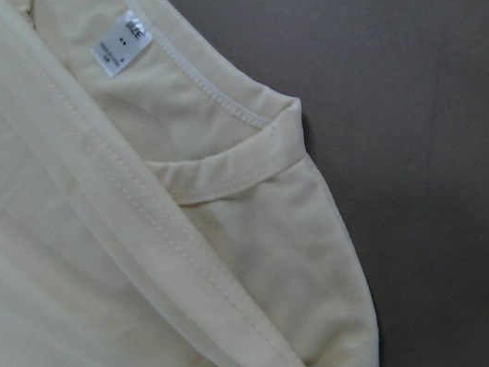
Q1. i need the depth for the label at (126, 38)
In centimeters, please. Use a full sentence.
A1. In camera coordinates, the label at (126, 38) has a depth of 19.1 centimeters.

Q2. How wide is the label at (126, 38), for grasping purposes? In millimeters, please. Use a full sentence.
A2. From the image, the width of the label at (126, 38) is estimated at 26 millimeters.

